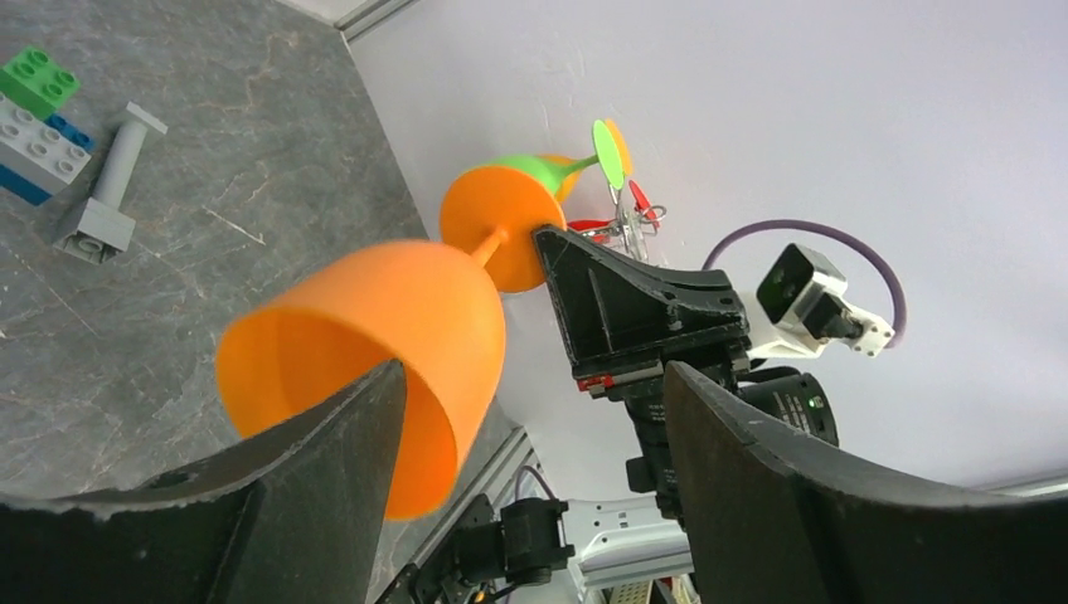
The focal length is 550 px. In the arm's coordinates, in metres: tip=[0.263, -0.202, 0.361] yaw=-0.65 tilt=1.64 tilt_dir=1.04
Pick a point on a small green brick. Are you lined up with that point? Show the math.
Small green brick: at (38, 84)
Where the gripper would land, going straight down: (457, 401)
Offset right in the picture ~ -0.146 m
Offset up in the picture ~ 0.258 m
Picture right, in the arm's axes = (cos(yaw), sin(yaw)) = (cos(-0.65), sin(-0.65)) = (0.796, -0.605)
Picture up, in the arm's axes = (-sin(yaw), cos(yaw)) = (0.605, 0.796)
Move = offset right * picture right + offset up * picture up = -0.146 * (0.796, -0.605) + 0.258 * (0.605, 0.796) = (0.040, 0.294) m
Target = tip + move = (0.263, -0.202) + (0.040, 0.294) = (0.303, 0.092) m
Distance to move = sqrt(0.040**2 + 0.294**2) = 0.297 m
Lined up (within 0.02 m)? 0.297 >= 0.02, so no
